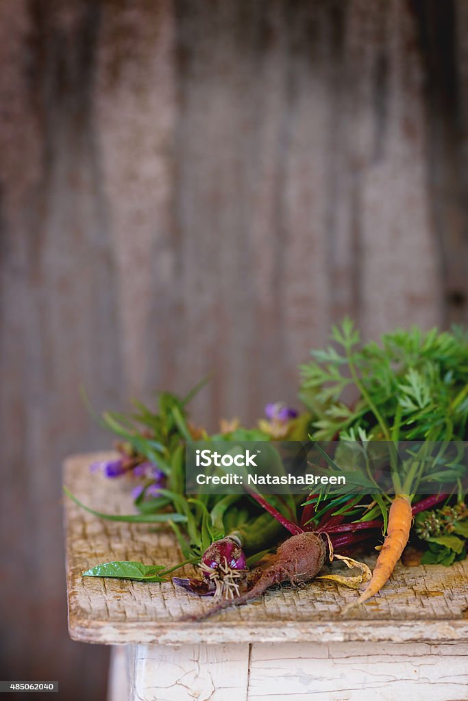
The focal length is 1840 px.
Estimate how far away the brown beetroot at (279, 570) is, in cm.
159.0
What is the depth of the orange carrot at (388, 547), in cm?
160.4
